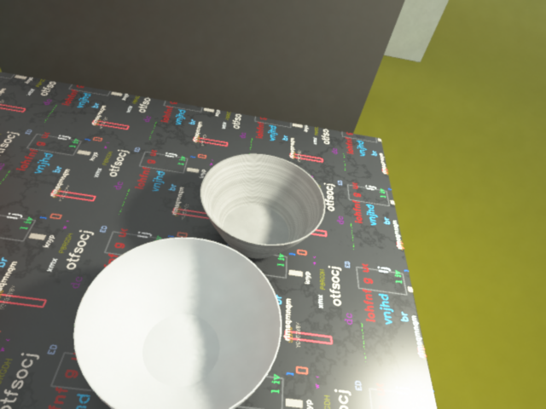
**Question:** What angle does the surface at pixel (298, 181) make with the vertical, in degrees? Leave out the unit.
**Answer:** 23

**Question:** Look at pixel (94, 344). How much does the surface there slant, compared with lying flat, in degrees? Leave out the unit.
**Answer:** 54

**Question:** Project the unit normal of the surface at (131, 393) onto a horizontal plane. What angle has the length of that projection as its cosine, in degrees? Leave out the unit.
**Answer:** 49

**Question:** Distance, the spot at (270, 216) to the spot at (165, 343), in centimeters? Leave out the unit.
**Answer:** 24

